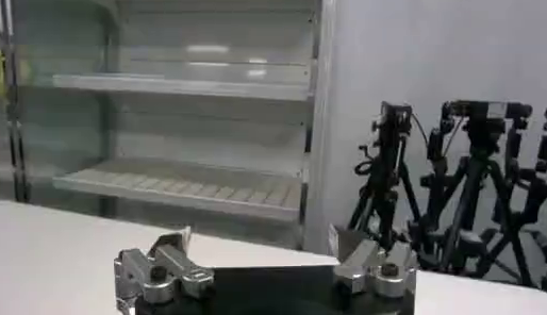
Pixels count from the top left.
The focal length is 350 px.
> From this vantage point, how far off is the spot at pixel (x=63, y=139)?
1.29 meters from the camera.
> Need depth of the spot at pixel (x=198, y=32) from the camera.
It's 1.44 meters away.
> closer one? the spot at pixel (x=519, y=42) / the spot at pixel (x=228, y=90)
The spot at pixel (x=228, y=90), by the look of it.
> I want to know how far the spot at pixel (x=415, y=75) is from the camera.
Roughly 1.48 meters.
> depth of the spot at pixel (x=502, y=154)
1.19 meters or so.
> From this vantage point, how far off is the spot at pixel (x=33, y=59)?
The camera is 1.13 meters from the spot at pixel (x=33, y=59).
> Q: distance between the spot at pixel (x=502, y=154) and the spot at pixel (x=415, y=75)?
Around 0.47 meters.
